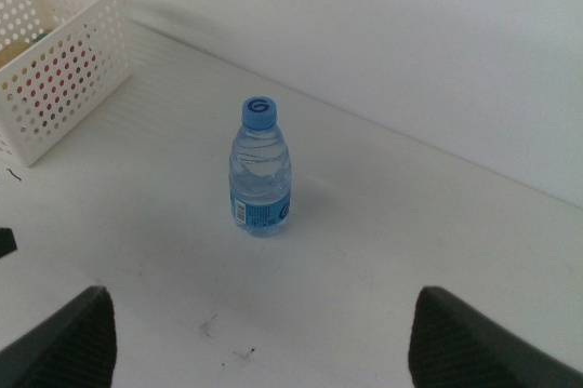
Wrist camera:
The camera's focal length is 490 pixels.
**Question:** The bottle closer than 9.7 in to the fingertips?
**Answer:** no

